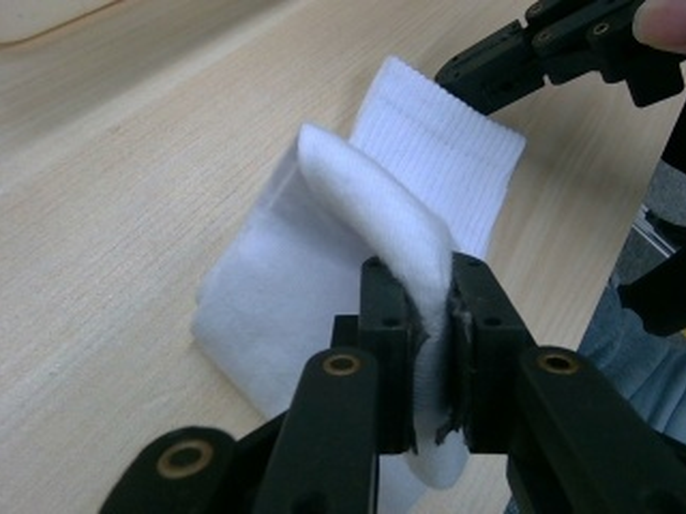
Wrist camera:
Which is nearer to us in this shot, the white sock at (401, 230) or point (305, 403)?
Point (305, 403).
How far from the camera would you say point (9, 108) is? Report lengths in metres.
0.158 metres.
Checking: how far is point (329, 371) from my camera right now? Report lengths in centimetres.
7.0 centimetres.
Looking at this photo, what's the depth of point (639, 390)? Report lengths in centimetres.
25.3 centimetres.
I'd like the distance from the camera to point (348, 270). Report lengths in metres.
0.126 metres.
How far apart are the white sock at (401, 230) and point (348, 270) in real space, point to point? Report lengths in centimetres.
3.1 centimetres.
